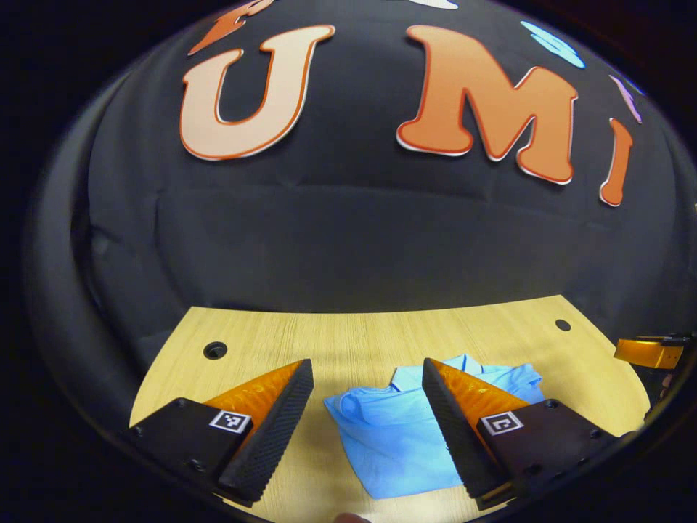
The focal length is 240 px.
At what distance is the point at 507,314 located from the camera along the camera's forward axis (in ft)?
1.562

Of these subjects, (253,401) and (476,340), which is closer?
(253,401)

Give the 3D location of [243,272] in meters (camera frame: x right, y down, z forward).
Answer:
(-0.219, 0.024, 0.448)

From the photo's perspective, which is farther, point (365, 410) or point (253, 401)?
point (365, 410)

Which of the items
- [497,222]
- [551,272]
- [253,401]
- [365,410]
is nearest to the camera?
[253,401]

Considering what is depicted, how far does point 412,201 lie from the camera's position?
33.2cm

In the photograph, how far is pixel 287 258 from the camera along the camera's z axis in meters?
0.416

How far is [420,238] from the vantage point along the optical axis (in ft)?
1.213

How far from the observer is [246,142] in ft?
1.013

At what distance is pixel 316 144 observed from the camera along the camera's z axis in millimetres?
301

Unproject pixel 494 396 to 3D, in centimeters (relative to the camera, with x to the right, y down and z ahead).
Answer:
(6.9, 7.6, 7.8)

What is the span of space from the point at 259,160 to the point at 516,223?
1.507 feet

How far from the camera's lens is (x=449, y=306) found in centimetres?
48.0

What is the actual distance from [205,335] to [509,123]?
2.434ft

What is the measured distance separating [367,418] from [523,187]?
0.481 metres

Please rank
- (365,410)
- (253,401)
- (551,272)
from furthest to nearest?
(551,272), (365,410), (253,401)

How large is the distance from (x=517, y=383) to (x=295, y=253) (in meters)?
0.489

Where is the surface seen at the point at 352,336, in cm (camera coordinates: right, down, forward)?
(0.6, 17.6, 45.6)

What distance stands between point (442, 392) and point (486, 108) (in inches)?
15.19

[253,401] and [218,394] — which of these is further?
[218,394]

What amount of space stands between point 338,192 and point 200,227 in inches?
12.04

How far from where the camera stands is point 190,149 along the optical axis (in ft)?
1.051

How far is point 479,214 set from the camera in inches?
13.01
